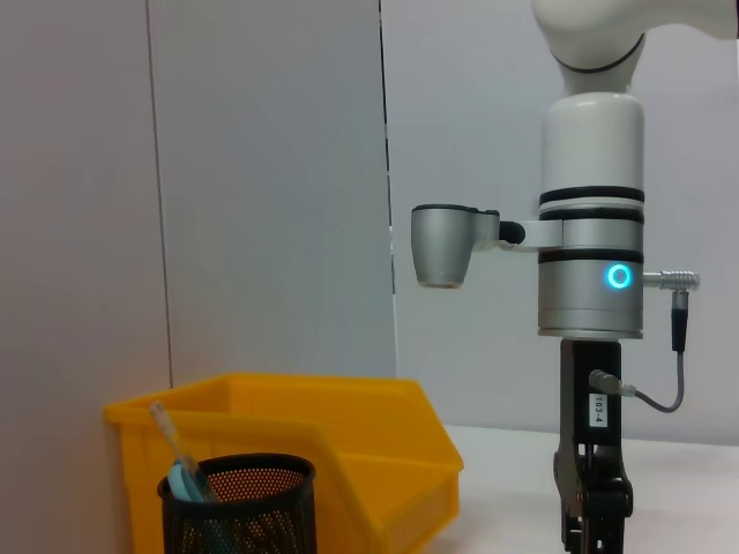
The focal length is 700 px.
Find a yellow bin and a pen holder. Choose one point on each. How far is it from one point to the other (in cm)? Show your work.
Yellow bin: pixel (381, 450), depth ≈ 54.1 cm
Pen holder: pixel (262, 514), depth ≈ 34.1 cm
Offset across the image ≈ 6.6 cm
Depth offset = 54.1 − 34.1 = 20.0 cm
Distance = √(offset across the image² + depth offset²) = √(6.6² + 20.0²) = 21.1 cm
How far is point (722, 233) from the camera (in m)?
0.749
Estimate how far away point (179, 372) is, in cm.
56.9
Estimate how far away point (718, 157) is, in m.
0.747
